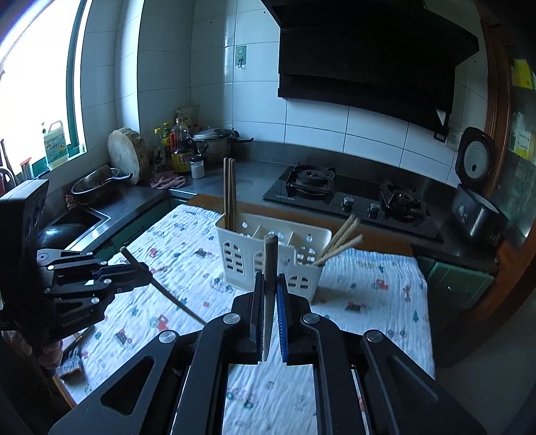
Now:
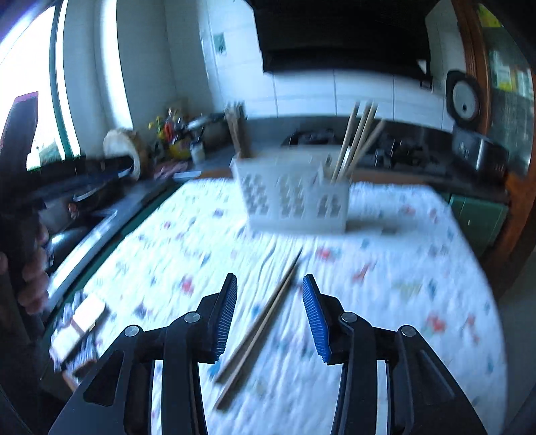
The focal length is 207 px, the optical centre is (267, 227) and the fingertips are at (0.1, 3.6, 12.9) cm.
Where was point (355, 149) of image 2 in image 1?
[332, 246]
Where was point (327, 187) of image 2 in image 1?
[299, 267]
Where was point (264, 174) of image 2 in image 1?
[242, 246]
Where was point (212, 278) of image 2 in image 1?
[184, 324]
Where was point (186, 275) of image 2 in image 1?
[163, 314]
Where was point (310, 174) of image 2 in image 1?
[284, 256]
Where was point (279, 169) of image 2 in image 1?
[256, 245]
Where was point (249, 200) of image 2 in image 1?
[227, 260]
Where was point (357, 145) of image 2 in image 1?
[334, 245]
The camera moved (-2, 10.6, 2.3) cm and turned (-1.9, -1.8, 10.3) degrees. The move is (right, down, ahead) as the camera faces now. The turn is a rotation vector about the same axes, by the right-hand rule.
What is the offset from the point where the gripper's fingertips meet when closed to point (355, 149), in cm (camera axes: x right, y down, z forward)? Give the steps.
Same point in image 1: (332, 246)
Lens distortion: too large to triangulate
Depth ≈ 24.5 cm
Right of the camera ≈ 11.9 cm
Down from the camera ≈ -10.6 cm
From the fingertips = (right, down, depth) - fingertips = (11.9, -10.6, 24.5) - (0.1, 3.6, 12.9) = (11.8, -14.2, 11.6) cm
Between the fingers? no
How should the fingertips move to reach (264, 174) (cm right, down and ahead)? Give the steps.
Same point in image 1: (242, 246)
Lens distortion: small
With the camera's turn undone = (242, 246) rotated by (1.9, 1.8, -10.3) degrees = (252, 243)
Parallax in y = 243 - 174 = 69 px
Pixels from centre = 243 - 227 = 16 px
Depth = (focal length × move down - pixels from centre × move ahead) / parallax = (207 × 10.6 - 16 × 2.3) / 69 = (2194.2 - 36.8) / 69 = 2157.4 / 69 = 31.3 cm
Right of the camera ≈ -0.4 cm
Down from the camera ≈ -8.2 cm
From the fingertips = (right, down, depth) - fingertips = (-0.4, -8.2, 31.3) - (0.1, 3.6, 12.9) = (-0.5, -11.8, 18.4) cm
Between the fingers? no
